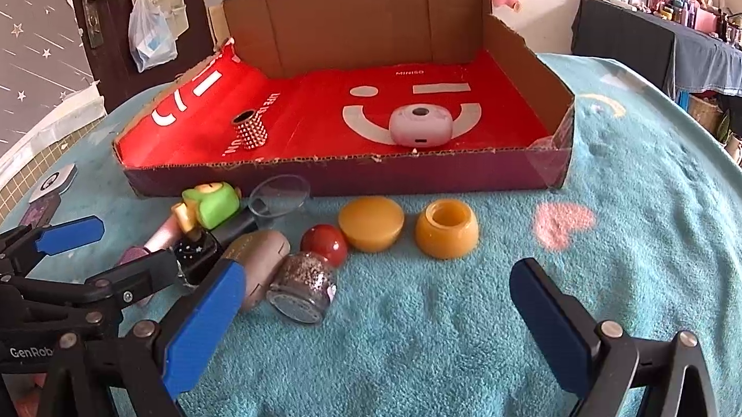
Operator: Suppose the image is rotated so its right edge becomes the top edge. Would the amber jar located at 447,228 be above or below the glitter jar located at 303,287?
Robot: above
Operator: Shifting the amber jar located at 447,228 which way, right or left in the camera view, would widen the horizontal gap between it and the red ball?
Robot: right
